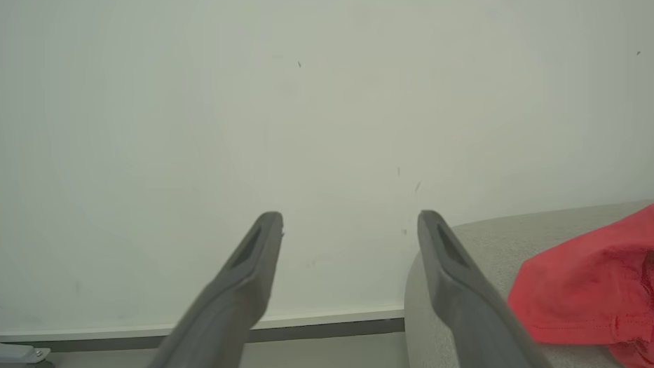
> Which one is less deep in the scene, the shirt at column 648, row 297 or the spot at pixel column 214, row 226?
The shirt at column 648, row 297.
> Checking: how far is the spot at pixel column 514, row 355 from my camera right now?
2.4 inches.
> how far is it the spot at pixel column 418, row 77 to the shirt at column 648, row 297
17.1 inches.
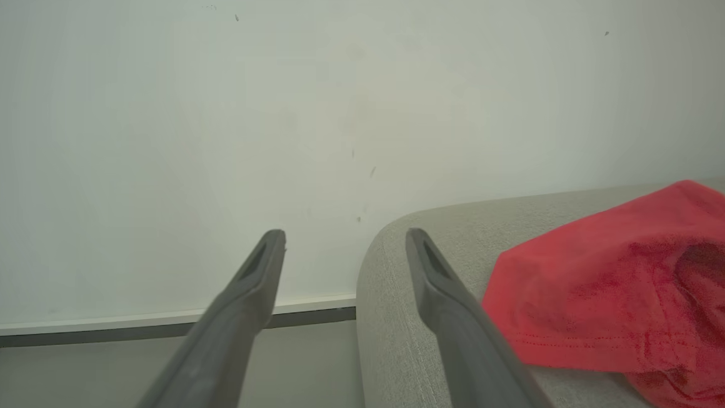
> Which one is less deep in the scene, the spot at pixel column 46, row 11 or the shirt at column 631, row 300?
The shirt at column 631, row 300.
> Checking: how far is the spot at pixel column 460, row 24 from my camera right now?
17.1 inches.
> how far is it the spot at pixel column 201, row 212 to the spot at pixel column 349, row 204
10.3 inches.
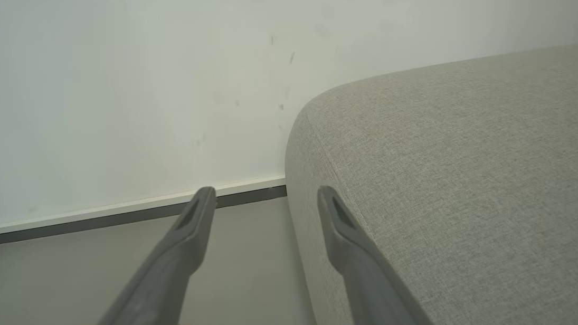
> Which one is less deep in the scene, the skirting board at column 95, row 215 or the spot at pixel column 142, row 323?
The spot at pixel column 142, row 323.
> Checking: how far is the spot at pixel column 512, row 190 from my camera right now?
6.6 inches.
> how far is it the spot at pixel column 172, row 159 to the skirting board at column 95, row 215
10.8 inches.
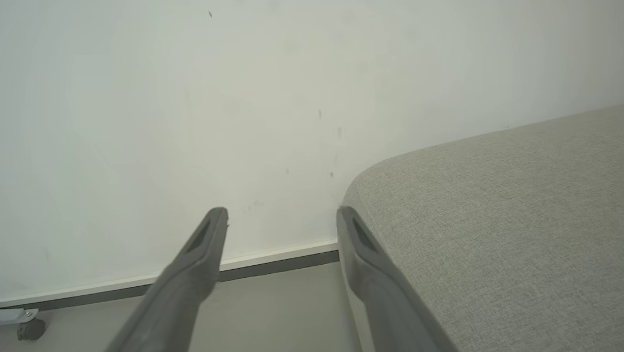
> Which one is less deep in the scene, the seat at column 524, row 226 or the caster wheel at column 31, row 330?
The seat.
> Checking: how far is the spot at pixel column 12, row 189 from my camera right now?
21.5 inches.
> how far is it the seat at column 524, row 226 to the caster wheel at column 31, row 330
41.5 inches.
